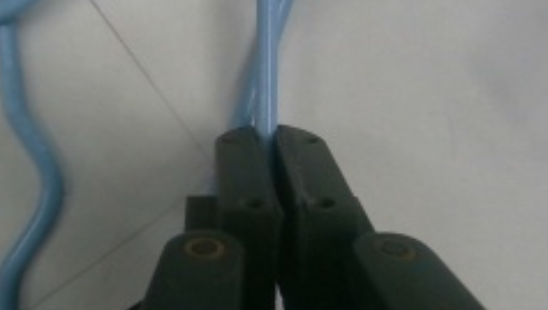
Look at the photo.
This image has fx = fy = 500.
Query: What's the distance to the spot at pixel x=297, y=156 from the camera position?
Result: 8.9 cm
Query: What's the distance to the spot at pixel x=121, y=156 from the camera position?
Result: 11.2 cm
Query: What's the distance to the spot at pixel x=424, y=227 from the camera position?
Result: 13.0 cm
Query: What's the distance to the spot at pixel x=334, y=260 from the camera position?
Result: 7.6 cm
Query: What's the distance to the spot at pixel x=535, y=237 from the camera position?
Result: 13.7 cm
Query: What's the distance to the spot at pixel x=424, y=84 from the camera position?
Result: 12.7 cm
